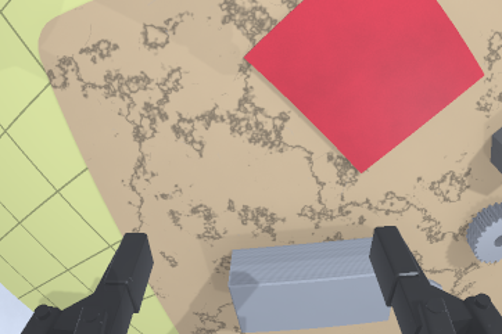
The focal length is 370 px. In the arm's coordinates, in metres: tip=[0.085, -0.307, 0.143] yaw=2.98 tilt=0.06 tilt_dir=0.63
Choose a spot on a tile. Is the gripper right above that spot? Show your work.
Tile: at (368, 56)
Spot straight below the gripper: (265, 130)
Gap right in the picture ≈ 0.052 m
Gap up in the picture ≈ 0.043 m
Picture right, in the arm's axes = (cos(yaw), sin(yaw)) = (cos(2.98), sin(2.98)) = (-0.987, 0.161)
Picture up, in the arm's axes = (-sin(yaw), cos(yaw)) = (-0.161, -0.987)
Move = gap right × picture right + gap up × picture up = 0.052 × (-0.987, 0.161) + 0.043 × (-0.161, -0.987) = (-0.058, -0.034) m
New position = tip + move = (0.085, -0.307) + (-0.058, -0.034) = (0.027, -0.341) m
Distance to move = √((-0.058)² + (-0.034)²) = 0.067 m
Lined up (within 0.02 m)? 0.067 ≥ 0.02, so no
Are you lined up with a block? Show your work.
Block: at (305, 286)
Spot straight below the gripper: (265, 130)
Gap right in the picture ≈ 0.024 m
Gap up in the picture ≈ -0.082 m
Picture right, in the arm's axes = (cos(yaw), sin(yaw)) = (cos(2.98), sin(2.98)) = (-0.987, 0.161)
Picture up, in the arm's axes = (-sin(yaw), cos(yaw)) = (-0.161, -0.987)
Move = gap right × picture right + gap up × picture up = 0.024 × (-0.987, 0.161) + (-0.082) × (-0.161, -0.987) = (-0.010, 0.085) m
New position = tip + move = (0.085, -0.307) + (-0.010, 0.085) = (0.075, -0.222) m
Distance to move = √((-0.010)² + 0.085²) = 0.086 m
Lined up (within 0.02 m)? 0.086 ≥ 0.02, so no
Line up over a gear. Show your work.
Gear: at (495, 226)
Spot straight below the gripper: (265, 130)
Gap right in the picture ≈ 0.151 m
Gap up in the picture ≈ -0.053 m
Picture right, in the arm's axes = (cos(yaw), sin(yaw)) = (cos(2.98), sin(2.98)) = (-0.987, 0.161)
Picture up, in the arm's axes = (-sin(yaw), cos(yaw)) = (-0.161, -0.987)
Move = gap right × picture right + gap up × picture up = 0.151 × (-0.987, 0.161) + (-0.053) × (-0.161, -0.987) = (-0.141, 0.077) m
New position = tip + move = (0.085, -0.307) + (-0.141, 0.077) = (-0.056, -0.230) m
Distance to move = √((-0.141)² + 0.077²) = 0.161 m
Lined up before the move (within 0.02 m)? 0.161 ≥ 0.02, so no
